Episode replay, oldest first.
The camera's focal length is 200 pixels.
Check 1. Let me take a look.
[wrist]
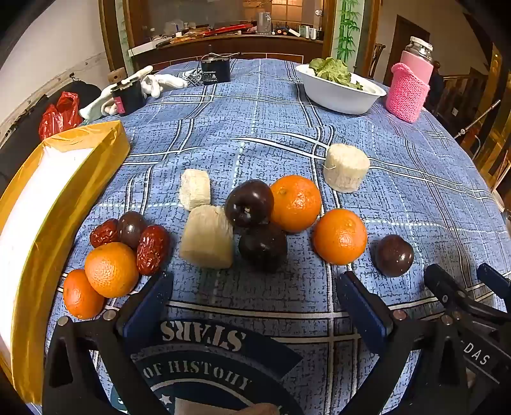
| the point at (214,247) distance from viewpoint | 99 mm |
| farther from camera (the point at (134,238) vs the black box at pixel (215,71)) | The black box at pixel (215,71) |
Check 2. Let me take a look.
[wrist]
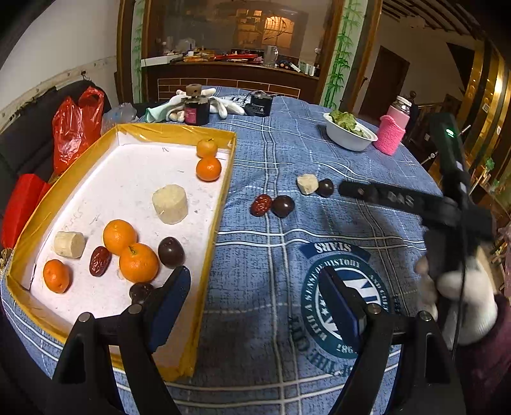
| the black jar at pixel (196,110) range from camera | 358 mm |
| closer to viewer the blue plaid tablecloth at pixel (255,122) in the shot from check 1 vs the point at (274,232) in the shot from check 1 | The point at (274,232) in the shot from check 1 |
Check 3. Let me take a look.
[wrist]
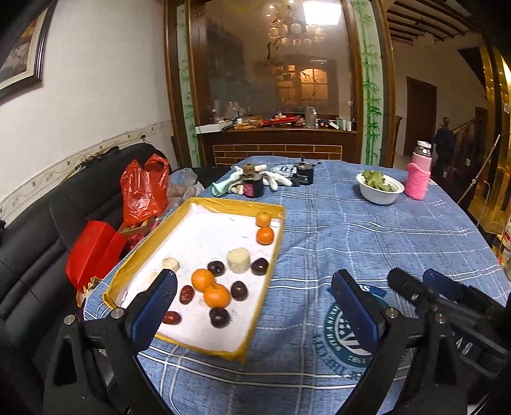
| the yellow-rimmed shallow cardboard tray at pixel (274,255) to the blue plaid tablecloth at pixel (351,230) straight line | 182 mm |
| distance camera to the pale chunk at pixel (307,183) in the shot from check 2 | 263 mm |
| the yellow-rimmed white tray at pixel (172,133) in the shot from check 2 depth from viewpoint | 289 mm |
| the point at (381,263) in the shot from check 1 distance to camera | 104 mm |
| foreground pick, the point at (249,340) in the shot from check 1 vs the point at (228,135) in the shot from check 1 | The point at (249,340) in the shot from check 1 |
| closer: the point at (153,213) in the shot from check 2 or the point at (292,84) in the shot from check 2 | The point at (153,213) in the shot from check 2 |
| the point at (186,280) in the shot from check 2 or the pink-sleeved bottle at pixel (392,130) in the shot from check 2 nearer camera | The point at (186,280) in the shot from check 2 |
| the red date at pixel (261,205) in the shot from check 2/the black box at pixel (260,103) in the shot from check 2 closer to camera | The red date |
